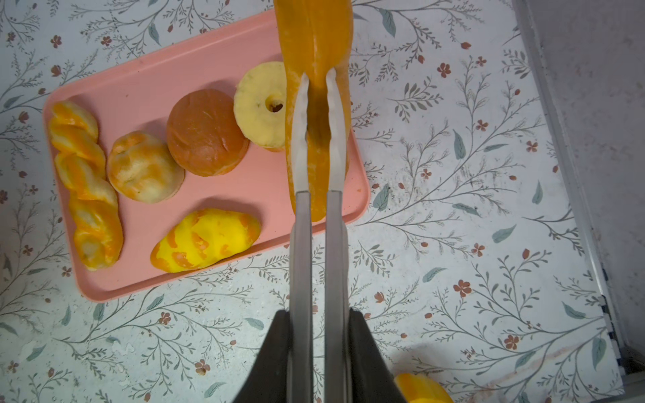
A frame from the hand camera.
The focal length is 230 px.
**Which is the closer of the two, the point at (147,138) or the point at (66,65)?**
The point at (147,138).

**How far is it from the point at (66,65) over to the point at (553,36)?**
About 26.0 inches.

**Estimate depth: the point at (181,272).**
About 11.1 inches.

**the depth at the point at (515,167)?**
About 10.6 inches.

